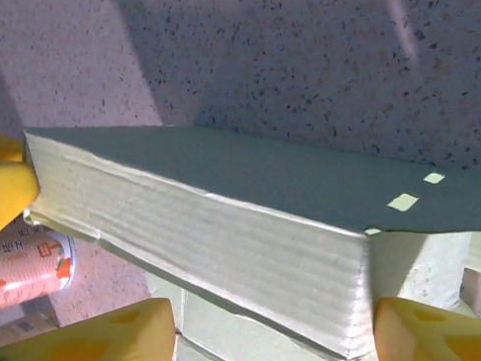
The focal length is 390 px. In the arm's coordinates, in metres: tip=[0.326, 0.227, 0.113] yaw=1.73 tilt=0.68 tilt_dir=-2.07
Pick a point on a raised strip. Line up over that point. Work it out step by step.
Raised strip: pixel (248, 220)
Where the gripper would land: (289, 307)
Gap right in the image ≈ -0.011 m
Gap up in the image ≈ 0.022 m
Image right, in the arm's axes = (cos(yaw), sin(yaw)) = (cos(1.73), sin(1.73)) = (-0.159, 0.987)
Image up, in the arm's axes = (-sin(yaw), cos(yaw)) = (-0.987, -0.159)
Move = gap right · image right + gap up · image up = -0.011 · (-0.159, 0.987) + 0.022 · (-0.987, -0.159) = (-0.020, -0.014) m
Goal = tip + move = (0.326, 0.227) + (-0.020, -0.014) = (0.306, 0.213) m
Distance to move = √((-0.020)² + (-0.014)²) = 0.024 m
Lined up before the move (within 0.02 m)? 0.024 ≥ 0.02, so no
